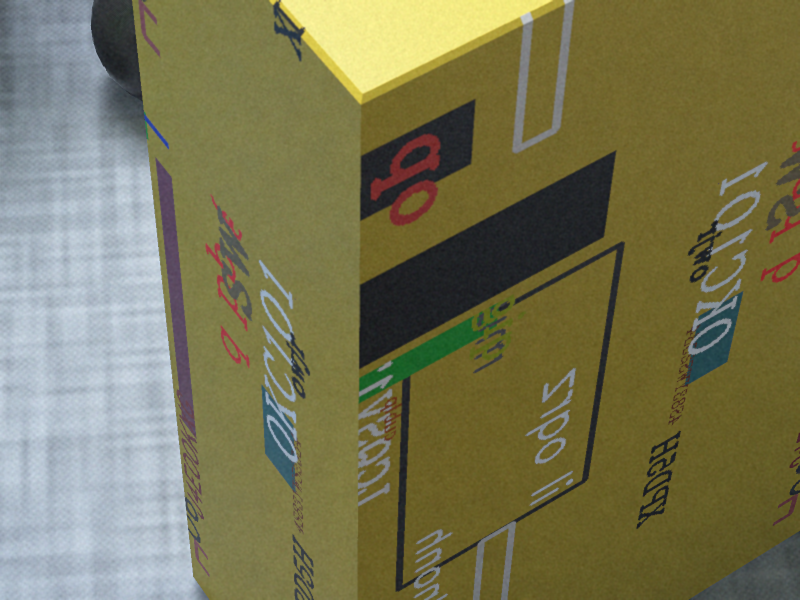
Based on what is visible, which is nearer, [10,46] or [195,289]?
[195,289]

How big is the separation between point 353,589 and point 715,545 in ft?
0.352

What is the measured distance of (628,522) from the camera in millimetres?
427

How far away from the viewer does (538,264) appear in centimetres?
33.9

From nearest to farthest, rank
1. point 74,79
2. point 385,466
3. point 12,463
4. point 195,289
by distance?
point 385,466 → point 195,289 → point 12,463 → point 74,79

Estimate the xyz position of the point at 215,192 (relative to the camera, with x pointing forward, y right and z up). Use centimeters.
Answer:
(34.8, -2.8, 1.6)

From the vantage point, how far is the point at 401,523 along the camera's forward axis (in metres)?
0.372

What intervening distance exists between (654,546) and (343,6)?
18.2 cm

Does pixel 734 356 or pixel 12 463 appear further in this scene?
pixel 12 463

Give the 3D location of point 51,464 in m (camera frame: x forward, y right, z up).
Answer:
(0.493, -0.074, -0.035)

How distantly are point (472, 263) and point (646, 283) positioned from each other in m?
0.046

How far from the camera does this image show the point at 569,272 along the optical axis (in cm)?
34.6

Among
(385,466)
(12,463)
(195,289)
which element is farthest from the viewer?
(12,463)

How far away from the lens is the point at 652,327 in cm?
37.6

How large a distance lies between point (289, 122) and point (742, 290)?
0.108 metres

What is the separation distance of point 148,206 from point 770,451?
166 millimetres

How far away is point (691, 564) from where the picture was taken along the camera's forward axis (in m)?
0.462

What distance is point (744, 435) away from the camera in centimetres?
43.1

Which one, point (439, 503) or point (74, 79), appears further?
point (74, 79)

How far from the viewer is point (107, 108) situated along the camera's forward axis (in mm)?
553

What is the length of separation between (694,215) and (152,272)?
0.643 ft

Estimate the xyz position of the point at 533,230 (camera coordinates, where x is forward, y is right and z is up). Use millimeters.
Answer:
(331, 19, 10)

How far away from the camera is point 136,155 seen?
0.545 m
